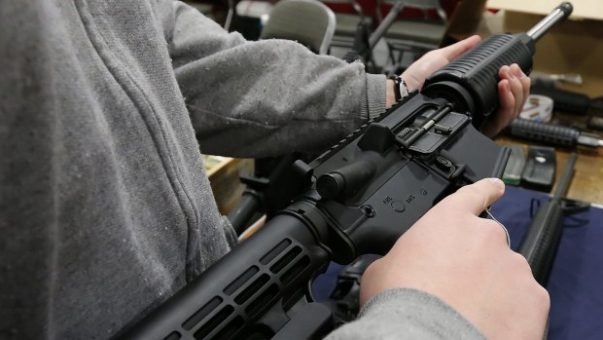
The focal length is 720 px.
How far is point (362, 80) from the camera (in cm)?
83.7
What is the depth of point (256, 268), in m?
0.591
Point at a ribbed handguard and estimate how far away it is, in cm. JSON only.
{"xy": [481, 73], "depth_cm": 85.5}
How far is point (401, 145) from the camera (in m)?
0.727
